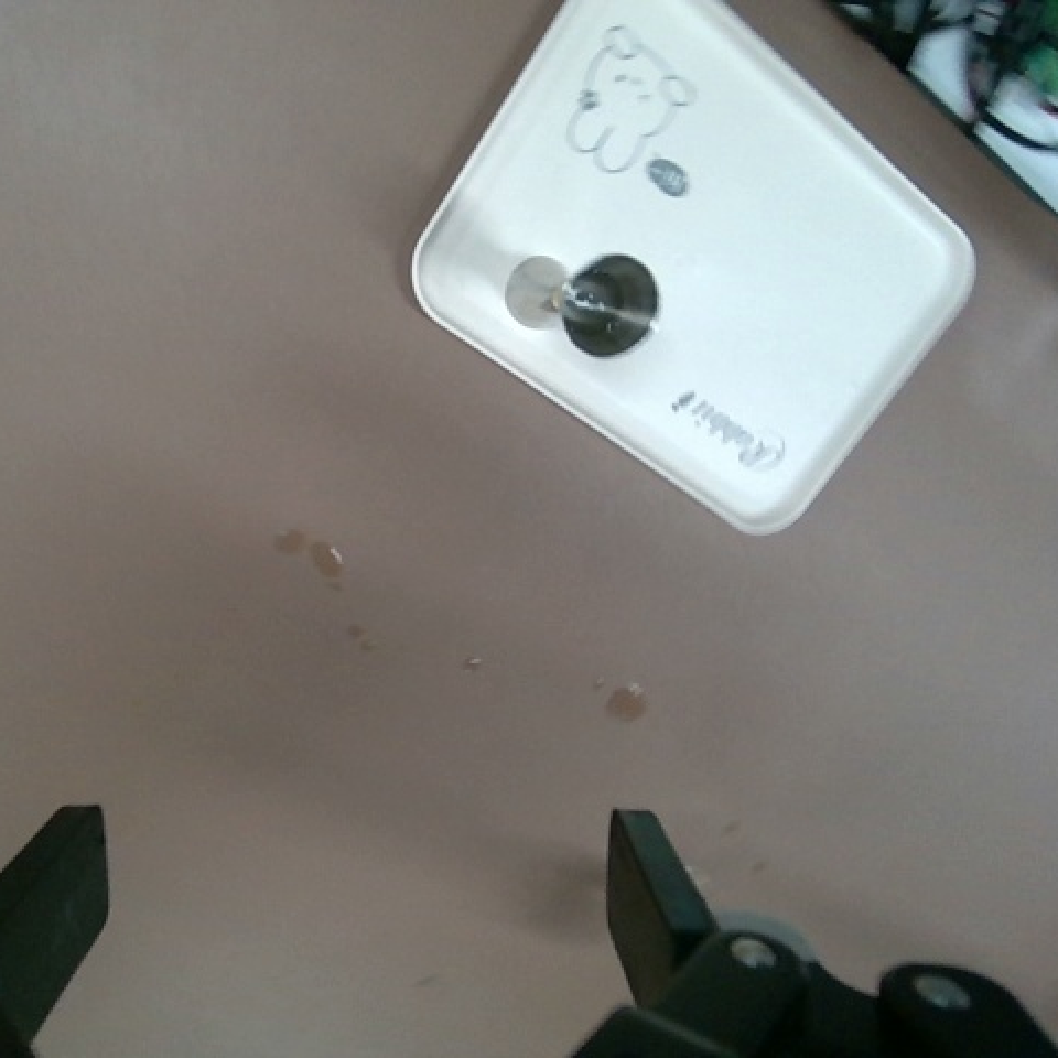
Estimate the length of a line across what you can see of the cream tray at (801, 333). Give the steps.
Actual size ≈ 22.2 cm
Opposite edges: (582, 420), (810, 87)
Size in pixels = √((810 - 582)² + (420 - 87)²) = 404 px
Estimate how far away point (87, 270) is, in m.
0.458
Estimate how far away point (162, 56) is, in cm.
43.1
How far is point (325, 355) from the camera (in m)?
0.494
